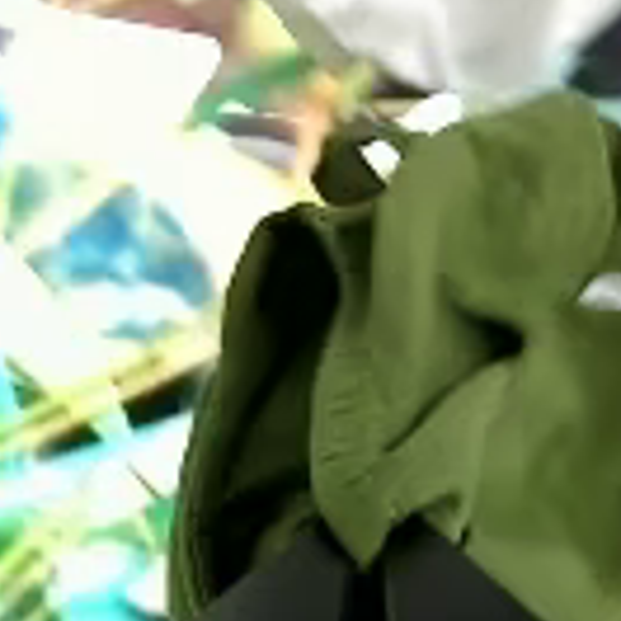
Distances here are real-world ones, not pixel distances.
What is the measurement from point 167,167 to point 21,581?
193mm

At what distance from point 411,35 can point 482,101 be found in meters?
0.046

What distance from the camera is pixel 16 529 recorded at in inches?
18.72

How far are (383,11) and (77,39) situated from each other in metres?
0.136

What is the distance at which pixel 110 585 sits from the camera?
486 mm

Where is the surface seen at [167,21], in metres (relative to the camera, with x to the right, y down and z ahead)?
(-0.066, -0.133, 0.529)

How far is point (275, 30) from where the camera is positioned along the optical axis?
0.545 m

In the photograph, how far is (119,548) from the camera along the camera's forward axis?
0.490 meters

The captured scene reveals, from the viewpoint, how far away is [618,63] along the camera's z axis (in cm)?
61.6

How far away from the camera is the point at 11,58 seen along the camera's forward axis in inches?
19.66

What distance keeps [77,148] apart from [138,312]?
0.077 meters

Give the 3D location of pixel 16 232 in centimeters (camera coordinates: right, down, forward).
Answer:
(-12.6, -3.3, 49.1)

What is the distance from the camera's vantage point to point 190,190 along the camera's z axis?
1.713 feet

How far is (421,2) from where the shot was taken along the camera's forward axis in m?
0.491

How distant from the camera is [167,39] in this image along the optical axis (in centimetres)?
52.7

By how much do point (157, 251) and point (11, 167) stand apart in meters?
0.072

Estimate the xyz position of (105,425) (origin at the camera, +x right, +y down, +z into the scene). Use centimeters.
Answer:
(-8.9, 5.0, 49.4)

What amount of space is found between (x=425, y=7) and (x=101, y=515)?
0.855ft
